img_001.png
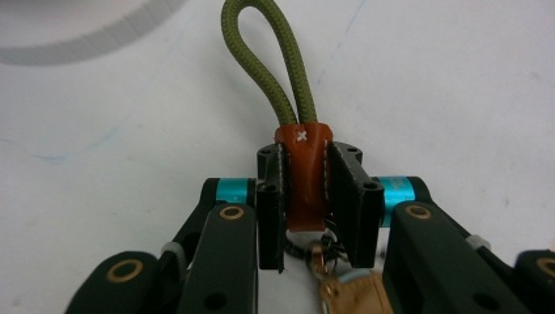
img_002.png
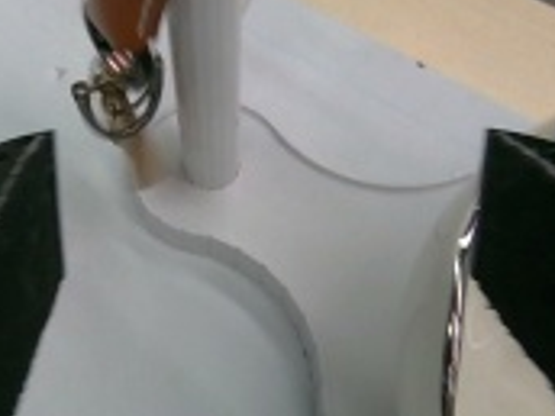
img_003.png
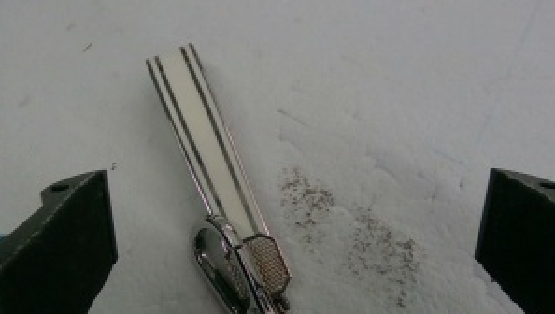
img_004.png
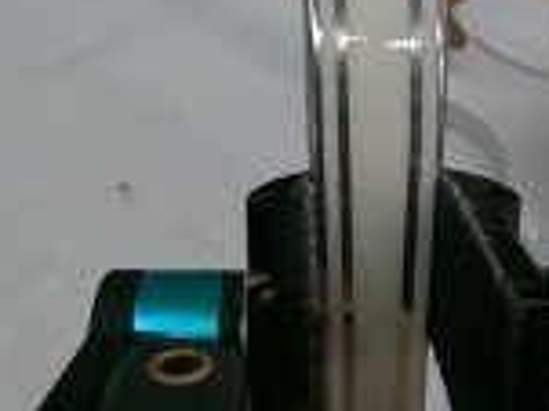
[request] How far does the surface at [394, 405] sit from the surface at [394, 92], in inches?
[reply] approximately 1.4 inches
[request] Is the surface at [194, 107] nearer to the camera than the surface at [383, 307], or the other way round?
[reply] the surface at [383, 307]
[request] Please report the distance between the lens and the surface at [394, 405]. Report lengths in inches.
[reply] approximately 3.6 inches
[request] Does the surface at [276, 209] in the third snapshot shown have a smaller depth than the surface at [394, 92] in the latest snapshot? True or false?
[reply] false
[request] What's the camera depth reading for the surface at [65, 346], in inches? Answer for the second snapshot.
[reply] approximately 9.0 inches
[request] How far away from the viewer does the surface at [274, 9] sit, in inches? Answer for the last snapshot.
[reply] approximately 18.0 inches
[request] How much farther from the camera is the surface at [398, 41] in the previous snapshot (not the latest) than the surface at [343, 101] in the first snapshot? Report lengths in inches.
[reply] 1.0 inches
